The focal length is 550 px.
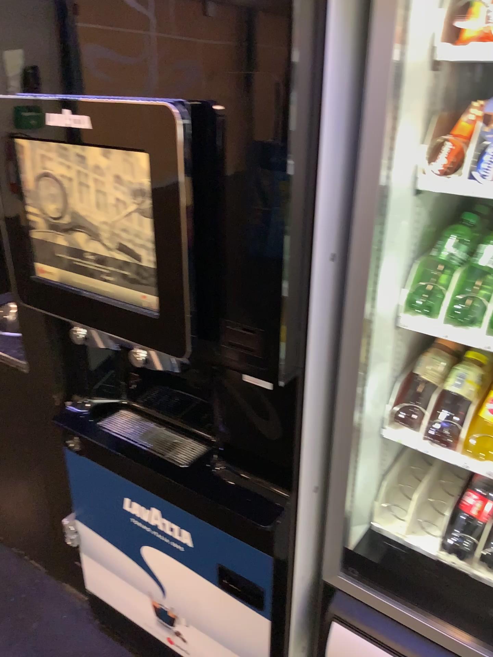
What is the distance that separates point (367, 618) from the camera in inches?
46.1

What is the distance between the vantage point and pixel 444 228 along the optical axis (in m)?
1.12

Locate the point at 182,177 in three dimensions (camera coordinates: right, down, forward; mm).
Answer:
(-99, -226, 859)

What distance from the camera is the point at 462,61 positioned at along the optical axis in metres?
0.76

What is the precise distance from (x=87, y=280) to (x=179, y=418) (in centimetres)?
34

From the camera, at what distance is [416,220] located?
3.42 ft

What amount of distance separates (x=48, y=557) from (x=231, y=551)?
972 millimetres

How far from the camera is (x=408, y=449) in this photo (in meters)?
1.29

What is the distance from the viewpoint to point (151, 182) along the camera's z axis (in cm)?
85

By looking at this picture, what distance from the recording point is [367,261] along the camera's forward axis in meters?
0.96

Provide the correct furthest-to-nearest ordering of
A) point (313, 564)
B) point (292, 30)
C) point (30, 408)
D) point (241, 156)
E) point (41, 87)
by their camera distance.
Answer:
1. point (30, 408)
2. point (313, 564)
3. point (41, 87)
4. point (241, 156)
5. point (292, 30)

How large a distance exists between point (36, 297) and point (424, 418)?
2.86ft

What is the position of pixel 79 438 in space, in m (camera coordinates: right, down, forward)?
(-0.41, 0.29, 1.34)

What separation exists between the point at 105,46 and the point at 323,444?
0.83 metres

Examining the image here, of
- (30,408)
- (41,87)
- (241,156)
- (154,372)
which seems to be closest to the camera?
(241,156)

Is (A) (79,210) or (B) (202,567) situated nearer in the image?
(A) (79,210)

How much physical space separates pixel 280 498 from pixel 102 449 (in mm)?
430

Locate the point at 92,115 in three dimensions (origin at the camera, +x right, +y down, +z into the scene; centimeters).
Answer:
(-25, -34, 91)

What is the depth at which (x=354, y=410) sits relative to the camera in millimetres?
1062

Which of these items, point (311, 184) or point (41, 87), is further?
point (41, 87)

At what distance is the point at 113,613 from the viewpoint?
5.54 feet

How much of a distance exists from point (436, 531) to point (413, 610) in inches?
9.2

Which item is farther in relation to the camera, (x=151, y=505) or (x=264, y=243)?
(x=151, y=505)
